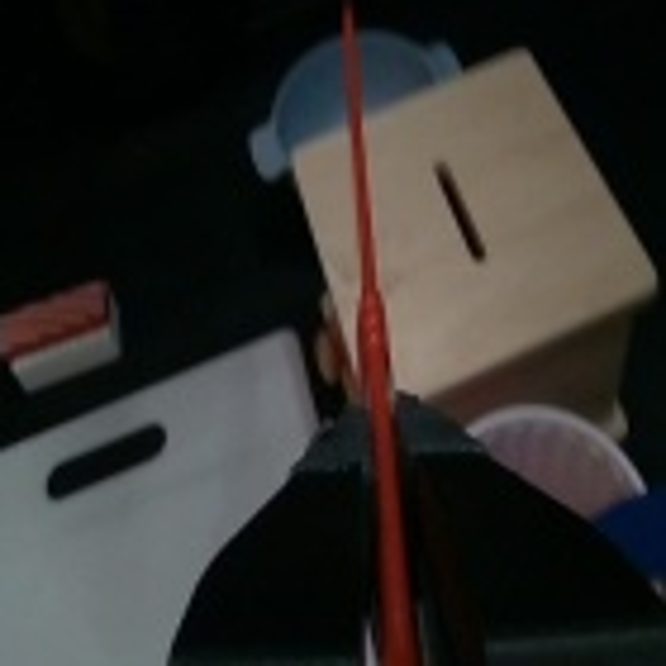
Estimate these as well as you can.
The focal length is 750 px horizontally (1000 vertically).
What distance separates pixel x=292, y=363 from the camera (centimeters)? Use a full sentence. Seen from the camera, pixel x=292, y=363 lies at a depth of 48.9 cm.
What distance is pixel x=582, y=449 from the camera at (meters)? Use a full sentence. The z-distance from the camera to pixel x=582, y=449 is 0.329 m.
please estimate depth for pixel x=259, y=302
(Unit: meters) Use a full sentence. The distance from the camera to pixel x=259, y=302 is 0.520 m.
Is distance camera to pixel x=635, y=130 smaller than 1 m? Yes
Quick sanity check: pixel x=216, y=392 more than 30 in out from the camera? No
